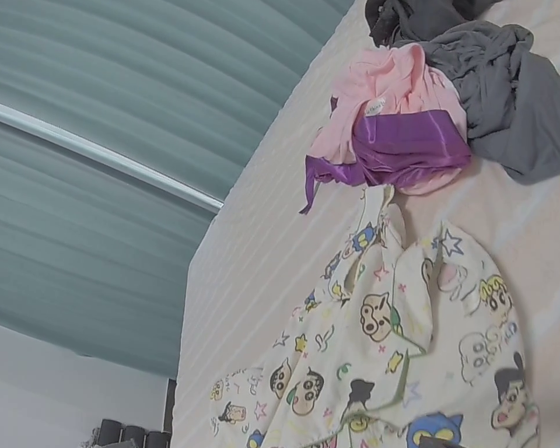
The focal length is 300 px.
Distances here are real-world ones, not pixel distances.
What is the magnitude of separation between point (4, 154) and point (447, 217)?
6.634ft

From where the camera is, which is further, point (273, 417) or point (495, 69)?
point (273, 417)

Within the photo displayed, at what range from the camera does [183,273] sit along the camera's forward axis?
6.143 ft

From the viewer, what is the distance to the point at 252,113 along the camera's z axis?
5.203 ft

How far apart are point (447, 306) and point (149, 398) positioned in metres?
2.491

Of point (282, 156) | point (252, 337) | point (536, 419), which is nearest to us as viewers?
point (536, 419)

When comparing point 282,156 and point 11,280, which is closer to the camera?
point 282,156

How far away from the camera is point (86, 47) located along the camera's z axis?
4.165ft

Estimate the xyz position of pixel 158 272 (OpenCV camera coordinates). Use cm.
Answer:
(-78.1, 28.8, 183.5)

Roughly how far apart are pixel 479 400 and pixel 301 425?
0.205m

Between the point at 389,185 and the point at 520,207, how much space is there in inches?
5.85

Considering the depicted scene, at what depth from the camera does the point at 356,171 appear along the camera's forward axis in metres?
0.468

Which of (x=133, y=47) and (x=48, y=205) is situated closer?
(x=133, y=47)

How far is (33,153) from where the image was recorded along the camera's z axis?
4.501 ft

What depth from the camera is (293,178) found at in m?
0.740

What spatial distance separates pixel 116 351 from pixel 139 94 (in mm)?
1818

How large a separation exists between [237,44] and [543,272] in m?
1.604

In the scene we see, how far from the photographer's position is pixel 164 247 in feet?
5.810

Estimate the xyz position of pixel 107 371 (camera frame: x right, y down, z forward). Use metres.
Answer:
(-1.385, 1.115, 1.978)

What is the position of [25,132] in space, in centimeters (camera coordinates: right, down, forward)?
(-133.1, -56.2, 131.8)

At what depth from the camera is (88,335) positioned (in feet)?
6.211

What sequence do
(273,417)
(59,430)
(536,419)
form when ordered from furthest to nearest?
(59,430) → (273,417) → (536,419)

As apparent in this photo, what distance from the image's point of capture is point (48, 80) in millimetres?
1273
